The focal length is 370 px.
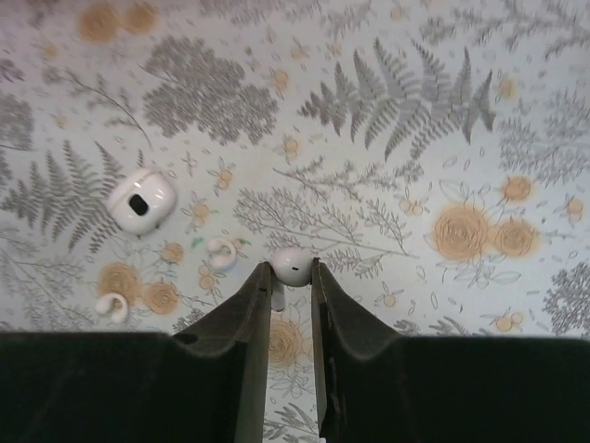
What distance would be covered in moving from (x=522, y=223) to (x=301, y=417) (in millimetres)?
233

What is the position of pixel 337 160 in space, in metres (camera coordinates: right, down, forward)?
(0.035, -0.051, 0.302)

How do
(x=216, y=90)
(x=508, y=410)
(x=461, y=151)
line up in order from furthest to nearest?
(x=216, y=90) > (x=461, y=151) > (x=508, y=410)

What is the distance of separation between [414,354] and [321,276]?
0.300ft

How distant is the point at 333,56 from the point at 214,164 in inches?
5.36

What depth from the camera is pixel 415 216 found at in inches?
11.52

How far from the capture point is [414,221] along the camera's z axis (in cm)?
29.3

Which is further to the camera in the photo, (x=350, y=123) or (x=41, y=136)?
(x=41, y=136)

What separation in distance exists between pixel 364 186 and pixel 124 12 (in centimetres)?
26.8

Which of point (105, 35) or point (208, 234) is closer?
point (208, 234)

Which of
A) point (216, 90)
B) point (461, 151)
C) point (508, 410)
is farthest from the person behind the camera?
point (216, 90)

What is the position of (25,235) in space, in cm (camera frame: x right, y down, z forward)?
(-24.5, 1.3, 32.9)

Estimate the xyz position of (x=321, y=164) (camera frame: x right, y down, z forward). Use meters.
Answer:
(0.022, -0.047, 0.303)

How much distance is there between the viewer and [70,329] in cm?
31.9

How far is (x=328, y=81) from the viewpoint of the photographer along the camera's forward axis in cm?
30.6

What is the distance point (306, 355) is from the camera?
40mm

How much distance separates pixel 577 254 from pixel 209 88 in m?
0.327

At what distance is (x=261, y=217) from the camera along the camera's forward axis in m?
0.306

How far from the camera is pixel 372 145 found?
0.983 ft

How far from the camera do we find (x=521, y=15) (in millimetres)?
292

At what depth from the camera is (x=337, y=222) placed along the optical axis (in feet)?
0.982

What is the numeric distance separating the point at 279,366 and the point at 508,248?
0.877 ft

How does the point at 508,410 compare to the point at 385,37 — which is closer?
the point at 508,410
